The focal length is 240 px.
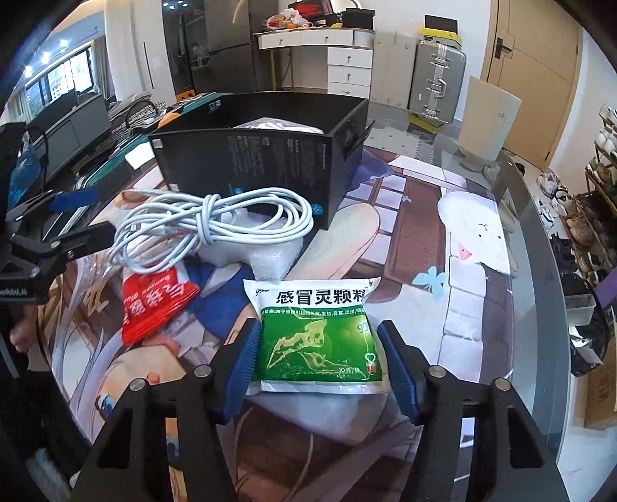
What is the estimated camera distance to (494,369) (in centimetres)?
11.0

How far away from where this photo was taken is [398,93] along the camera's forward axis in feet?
4.295

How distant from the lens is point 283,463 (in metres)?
0.085

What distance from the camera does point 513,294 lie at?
0.468 feet

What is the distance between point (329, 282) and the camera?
0.133 metres

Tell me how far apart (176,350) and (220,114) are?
0.848 ft

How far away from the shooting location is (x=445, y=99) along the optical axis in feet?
3.801

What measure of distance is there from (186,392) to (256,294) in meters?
0.077

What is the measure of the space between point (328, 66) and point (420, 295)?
1956 millimetres

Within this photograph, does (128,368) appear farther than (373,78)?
No

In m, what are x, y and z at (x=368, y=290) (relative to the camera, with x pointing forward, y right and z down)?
(0.133, 0.027, 0.013)

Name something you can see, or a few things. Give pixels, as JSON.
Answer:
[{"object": "glass table", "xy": [536, 247]}]

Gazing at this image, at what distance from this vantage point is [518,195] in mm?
239

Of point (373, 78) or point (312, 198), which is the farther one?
point (373, 78)

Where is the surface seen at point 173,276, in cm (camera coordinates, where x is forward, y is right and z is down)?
(12.1, -8.6, 0.5)

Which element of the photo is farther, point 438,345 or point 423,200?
point 423,200

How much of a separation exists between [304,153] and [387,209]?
9.4cm

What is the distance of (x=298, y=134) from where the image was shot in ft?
0.392
